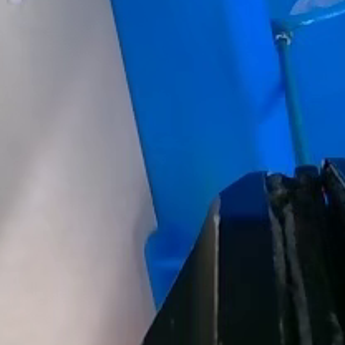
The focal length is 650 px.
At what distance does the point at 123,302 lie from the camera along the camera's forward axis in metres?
0.207

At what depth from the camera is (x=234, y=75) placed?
151 mm

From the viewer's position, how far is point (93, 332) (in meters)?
0.202

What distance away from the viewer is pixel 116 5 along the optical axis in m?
0.213

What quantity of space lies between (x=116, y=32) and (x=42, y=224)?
6.7cm

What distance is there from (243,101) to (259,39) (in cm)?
1.5

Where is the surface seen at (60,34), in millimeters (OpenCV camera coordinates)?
(-35, -44, 208)

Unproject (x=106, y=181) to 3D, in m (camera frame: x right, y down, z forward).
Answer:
(-0.020, 0.003, 0.209)

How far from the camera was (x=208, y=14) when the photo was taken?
0.158 m

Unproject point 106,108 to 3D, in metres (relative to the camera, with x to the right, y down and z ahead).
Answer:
(-0.020, -0.021, 0.212)

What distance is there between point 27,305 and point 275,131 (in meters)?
0.094

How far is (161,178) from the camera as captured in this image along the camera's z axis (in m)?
0.205

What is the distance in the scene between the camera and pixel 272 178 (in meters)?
0.086

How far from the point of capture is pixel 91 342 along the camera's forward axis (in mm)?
202

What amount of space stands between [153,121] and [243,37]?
6.2 centimetres

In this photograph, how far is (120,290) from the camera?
0.679 feet
